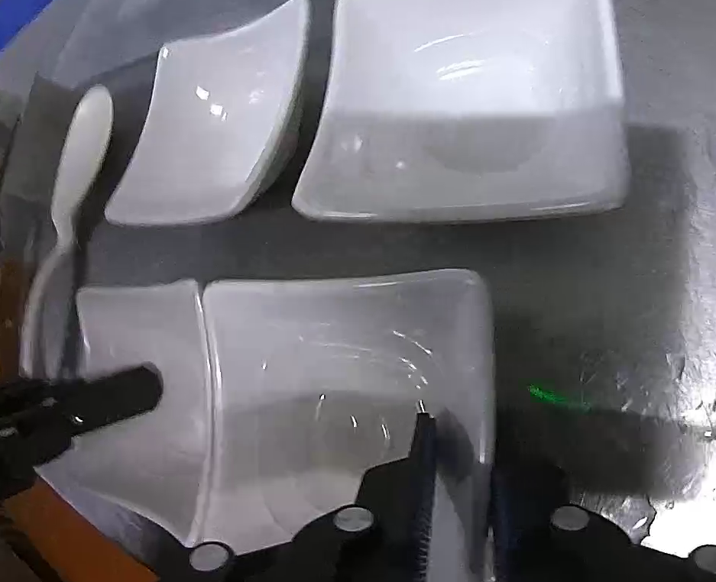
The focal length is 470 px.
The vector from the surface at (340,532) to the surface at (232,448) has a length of 110 millimeters.
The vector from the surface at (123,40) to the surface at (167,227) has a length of 190 millimeters.
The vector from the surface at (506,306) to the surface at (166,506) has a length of 156 millimeters.
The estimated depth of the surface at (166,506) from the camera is 173 millimeters.
